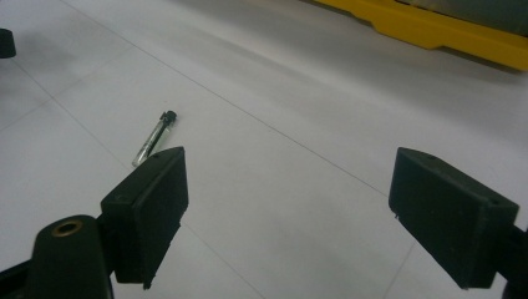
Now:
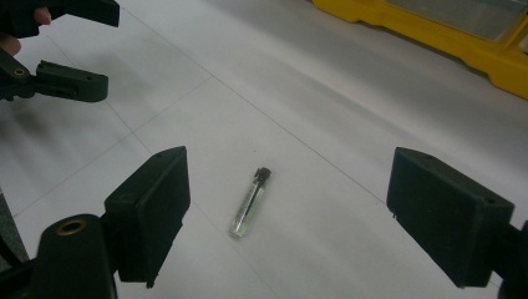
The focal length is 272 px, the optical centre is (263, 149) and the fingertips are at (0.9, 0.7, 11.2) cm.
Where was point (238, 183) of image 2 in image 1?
[146, 127]
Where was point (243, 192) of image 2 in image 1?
[149, 132]
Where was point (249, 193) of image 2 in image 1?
[153, 131]
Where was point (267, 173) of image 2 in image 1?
[172, 116]
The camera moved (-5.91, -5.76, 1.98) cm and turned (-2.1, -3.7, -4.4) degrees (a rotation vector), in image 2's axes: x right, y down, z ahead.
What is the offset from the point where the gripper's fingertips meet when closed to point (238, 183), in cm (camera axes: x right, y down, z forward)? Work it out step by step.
Same point in image 1: (146, 127)
Lens distortion: small
With the camera's turn undone = (146, 127) rotated by (2.1, 3.7, 4.4) degrees = (168, 110)
Parallax in y = 110 - 183 = -73 px
Pixels from centre = 110 - 149 = -39 px
Depth = (focal length * move down - pixels from centre * move ahead) / parallax = (272 * (-5.76) - (-39) * 1.98) / (-73) = (-1566.72 - (-77.22)) / (-73) = -1489.5 / (-73) = 20.4 cm
Right of the camera = (x - centre x) * depth / focal length = (238 - 263) * 20.4 / 272 = -1.9 cm
Down from the camera = (y - centre y) * depth / focal length = (183 - 149) * 20.4 / 272 = 2.5 cm
Offset = (right, down, depth) - fingertips = (-1.9, 2.5, 20.4) - (0.9, 0.7, 11.2) = (-2.8, 1.8, 9.2) cm
If I closed now, would that point be between the fingertips? no
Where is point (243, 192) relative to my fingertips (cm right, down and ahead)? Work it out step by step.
Same point in image 1: (149, 132)
Lens distortion: small
With the camera's turn undone = (149, 132) rotated by (2.1, 3.7, 4.4) degrees = (171, 115)
Parallax in y = 115 - 192 = -77 px
Pixels from centre = 115 - 149 = -34 px
Depth = (focal length * move down - pixels from centre * move ahead) / parallax = (272 * (-5.76) - (-34) * 1.98) / (-77) = (-1566.72 - (-67.32)) / (-77) = -1499.4 / (-77) = 19.5 cm
Right of the camera = (x - centre x) * depth / focal length = (243 - 263) * 19.5 / 272 = -1.4 cm
Down from the camera = (y - centre y) * depth / focal length = (192 - 149) * 19.5 / 272 = 3.1 cm
Offset = (right, down, depth) - fingertips = (-1.4, 3.1, 19.5) - (0.9, 0.7, 11.2) = (-2.3, 2.4, 8.3) cm
If I closed now, would that point be between the fingertips? no
